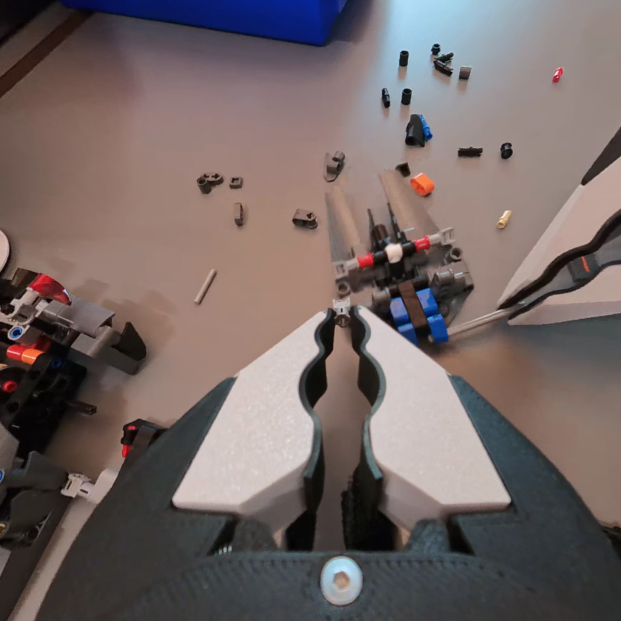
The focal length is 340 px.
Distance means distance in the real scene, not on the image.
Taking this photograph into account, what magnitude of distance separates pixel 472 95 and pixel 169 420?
1.035 ft

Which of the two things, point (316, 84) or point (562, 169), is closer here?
point (562, 169)

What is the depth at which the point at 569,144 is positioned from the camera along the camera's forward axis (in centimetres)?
23.9

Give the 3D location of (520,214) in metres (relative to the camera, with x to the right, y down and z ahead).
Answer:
(0.138, -0.061, 0.216)

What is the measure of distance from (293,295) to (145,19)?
13.09 inches

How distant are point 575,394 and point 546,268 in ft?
0.227

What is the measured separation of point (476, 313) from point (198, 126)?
0.248m

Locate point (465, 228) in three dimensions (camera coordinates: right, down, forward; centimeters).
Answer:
(10.0, -5.2, 21.5)

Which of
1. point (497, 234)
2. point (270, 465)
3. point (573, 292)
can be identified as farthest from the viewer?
point (497, 234)

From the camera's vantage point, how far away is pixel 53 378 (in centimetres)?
17.6

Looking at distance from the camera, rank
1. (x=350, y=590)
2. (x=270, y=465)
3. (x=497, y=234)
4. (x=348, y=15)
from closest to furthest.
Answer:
(x=350, y=590)
(x=270, y=465)
(x=497, y=234)
(x=348, y=15)

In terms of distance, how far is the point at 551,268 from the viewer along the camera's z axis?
15.0 centimetres

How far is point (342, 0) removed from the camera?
11.34 inches

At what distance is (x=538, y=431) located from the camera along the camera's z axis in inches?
6.02

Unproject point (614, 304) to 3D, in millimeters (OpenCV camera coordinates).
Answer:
(129, -2, 132)

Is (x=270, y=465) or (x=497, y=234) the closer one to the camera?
(x=270, y=465)

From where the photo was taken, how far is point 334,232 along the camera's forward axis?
0.221 metres

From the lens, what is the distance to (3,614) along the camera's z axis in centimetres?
14.4

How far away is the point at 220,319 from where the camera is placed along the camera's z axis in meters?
0.204

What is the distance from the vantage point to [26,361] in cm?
17.6

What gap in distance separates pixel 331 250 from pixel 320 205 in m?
0.039

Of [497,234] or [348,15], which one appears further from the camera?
[348,15]

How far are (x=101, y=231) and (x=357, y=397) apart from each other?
20.2 centimetres
